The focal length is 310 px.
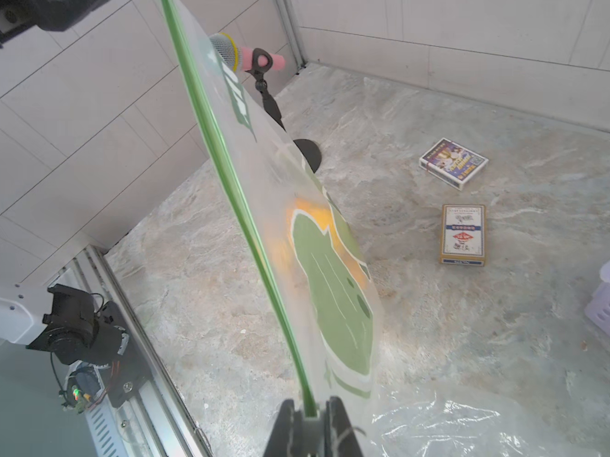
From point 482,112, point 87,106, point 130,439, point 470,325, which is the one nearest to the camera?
point 470,325

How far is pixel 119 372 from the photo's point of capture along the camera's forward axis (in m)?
0.521

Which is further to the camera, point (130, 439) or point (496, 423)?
point (130, 439)

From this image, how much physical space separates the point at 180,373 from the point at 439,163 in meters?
0.537

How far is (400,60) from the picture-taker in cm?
68.4

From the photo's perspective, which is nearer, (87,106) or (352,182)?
(352,182)

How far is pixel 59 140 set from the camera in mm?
650

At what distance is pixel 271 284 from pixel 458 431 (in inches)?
14.44

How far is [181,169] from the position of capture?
83.6 cm

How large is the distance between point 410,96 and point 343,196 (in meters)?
0.276

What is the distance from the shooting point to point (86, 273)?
69.5cm

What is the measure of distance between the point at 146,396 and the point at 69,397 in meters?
0.151

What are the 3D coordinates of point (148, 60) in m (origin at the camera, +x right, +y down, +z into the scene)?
(-0.348, -0.348, 0.698)

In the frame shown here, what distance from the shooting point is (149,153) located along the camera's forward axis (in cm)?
77.0

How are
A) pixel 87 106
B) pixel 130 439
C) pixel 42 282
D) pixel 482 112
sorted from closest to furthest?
1. pixel 130 439
2. pixel 482 112
3. pixel 87 106
4. pixel 42 282

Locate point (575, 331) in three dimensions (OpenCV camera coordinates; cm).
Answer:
(32.0, 11.3, 35.4)

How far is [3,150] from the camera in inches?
23.64

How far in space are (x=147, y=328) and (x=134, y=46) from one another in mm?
548

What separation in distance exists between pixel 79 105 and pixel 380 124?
0.626 meters

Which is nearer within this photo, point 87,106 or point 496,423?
point 496,423

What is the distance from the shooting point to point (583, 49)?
1.472 ft

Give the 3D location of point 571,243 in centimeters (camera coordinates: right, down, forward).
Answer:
(36.0, 2.0, 40.8)

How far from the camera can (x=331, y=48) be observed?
0.815 metres
